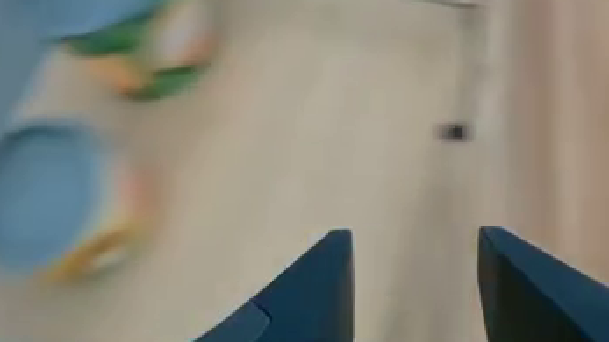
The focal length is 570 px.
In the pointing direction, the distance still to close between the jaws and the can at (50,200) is 10.2cm.
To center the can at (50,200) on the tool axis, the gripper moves 13.1cm to the left and 3.5cm down.
